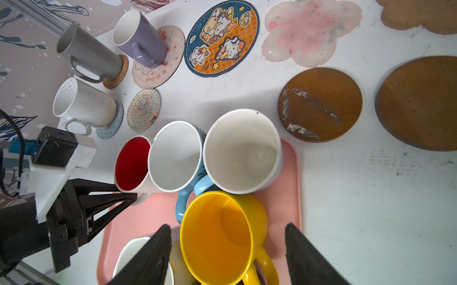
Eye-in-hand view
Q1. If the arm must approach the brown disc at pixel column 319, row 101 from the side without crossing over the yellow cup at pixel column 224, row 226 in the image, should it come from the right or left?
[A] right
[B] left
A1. A

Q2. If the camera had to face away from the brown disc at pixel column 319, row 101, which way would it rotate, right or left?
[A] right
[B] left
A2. B

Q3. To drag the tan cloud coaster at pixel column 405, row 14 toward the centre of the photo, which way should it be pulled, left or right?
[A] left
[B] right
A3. A

